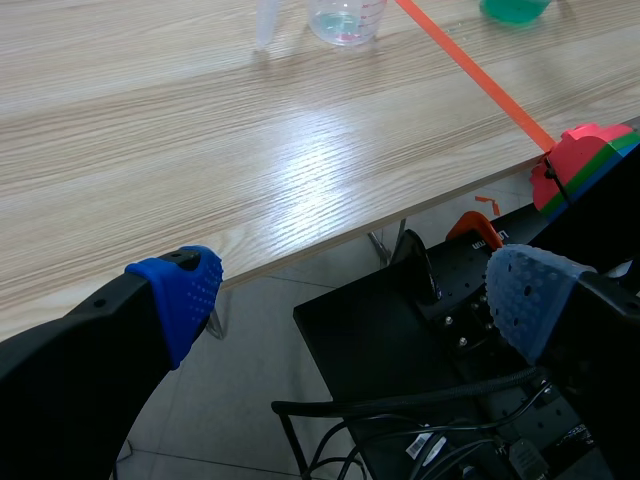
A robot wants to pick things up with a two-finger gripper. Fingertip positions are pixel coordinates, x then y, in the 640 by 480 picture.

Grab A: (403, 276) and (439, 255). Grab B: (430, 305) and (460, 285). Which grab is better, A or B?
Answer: A

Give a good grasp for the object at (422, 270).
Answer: [[406, 280], [429, 238]]

